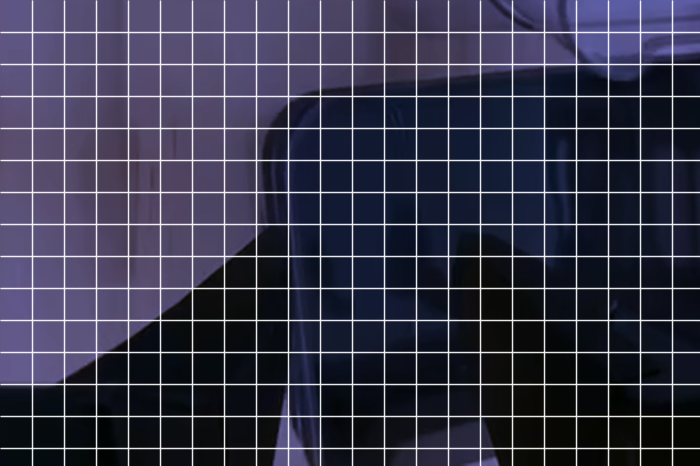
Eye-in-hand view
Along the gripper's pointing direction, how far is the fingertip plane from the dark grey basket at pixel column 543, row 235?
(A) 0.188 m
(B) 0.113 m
(A)
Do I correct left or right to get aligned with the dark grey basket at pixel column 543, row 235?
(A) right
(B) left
(A)
